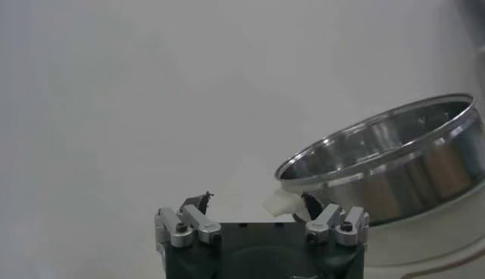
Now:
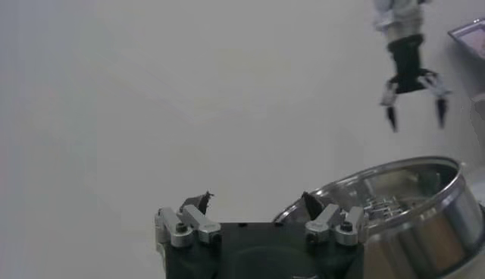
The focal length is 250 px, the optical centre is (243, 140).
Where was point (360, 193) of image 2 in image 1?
[367, 142]
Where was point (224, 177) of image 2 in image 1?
[231, 132]
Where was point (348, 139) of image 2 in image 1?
[356, 91]
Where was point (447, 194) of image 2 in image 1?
[457, 125]
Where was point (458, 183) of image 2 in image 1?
[470, 115]
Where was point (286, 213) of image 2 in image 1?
[291, 161]
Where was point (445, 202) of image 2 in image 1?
[454, 133]
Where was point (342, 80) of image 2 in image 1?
[351, 29]
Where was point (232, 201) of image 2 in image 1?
[239, 155]
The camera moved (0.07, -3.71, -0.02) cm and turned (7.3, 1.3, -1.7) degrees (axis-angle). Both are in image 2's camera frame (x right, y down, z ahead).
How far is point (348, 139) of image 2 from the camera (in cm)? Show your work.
Match in image 1: (356, 91)
Lens distortion: small
Without the rotation = (356, 91) rotated by (-7.3, -1.3, 1.7) degrees = (348, 127)
Parallax in y = 127 - 139 = -12 px
Pixels from centre = 127 - 140 = -13 px
Depth = (focal length * move down - pixels from centre * move ahead) / parallax = (250 * (-3.71) - (-13) * (-0.02)) / (-12) = (-927.5 - 0.26) / (-12) = -927.76 / (-12) = 77.3 cm
